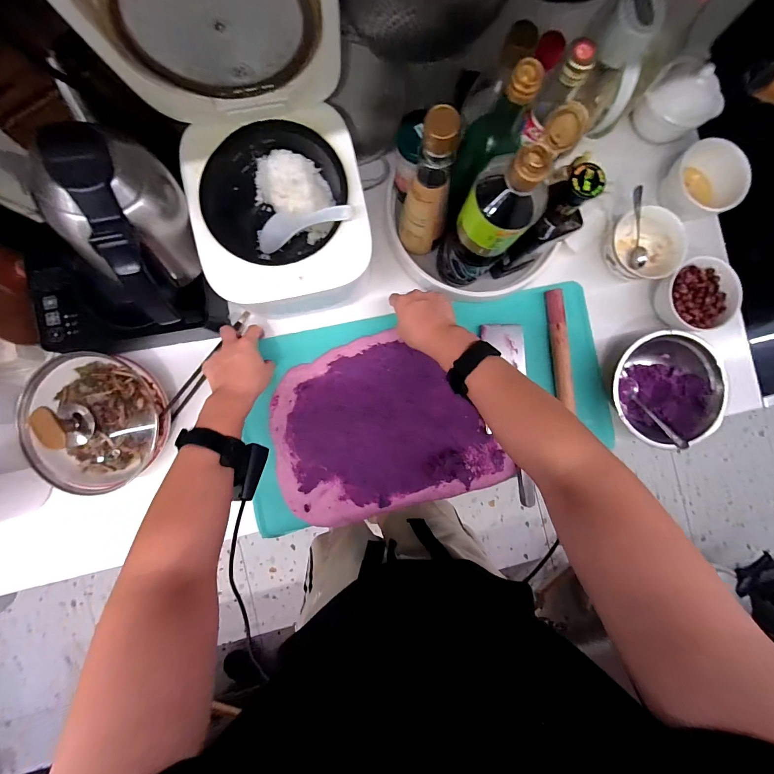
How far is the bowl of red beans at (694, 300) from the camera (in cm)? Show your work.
Endpoints: (652, 294), (742, 294)
Physical size ~ 14.8 cm
Size in the image = 742 - 652 = 90 px
Focal length ~ 340 px
Distance from the camera = focal length * physical size / size in the image = 340 * 14.8 / 90 = 55.9 cm
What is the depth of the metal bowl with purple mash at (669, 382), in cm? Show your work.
Endpoints: (669, 329), (669, 450)
Physical size ~ 20.2 cm
Size in the image = 450 - 329 = 121 px
Distance from the camera = focal length * physical size / size in the image = 340 * 20.2 / 121 = 56.8 cm
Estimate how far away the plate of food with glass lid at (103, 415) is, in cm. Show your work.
Endpoints: (16, 423), (170, 423)
Physical size ~ 22.1 cm
Size in the image = 170 - 16 = 154 px
Distance from the camera = focal length * physical size / size in the image = 340 * 22.1 / 154 = 48.8 cm
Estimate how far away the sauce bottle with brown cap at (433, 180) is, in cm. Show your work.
Endpoints: (450, 105), (413, 255)
Physical size ~ 19.4 cm
Size in the image = sqrt((450 - 413)**2 + (255 - 105)**2) = 154 px
Distance from the camera = focal length * physical size / size in the image = 340 * 19.4 / 154 = 42.8 cm
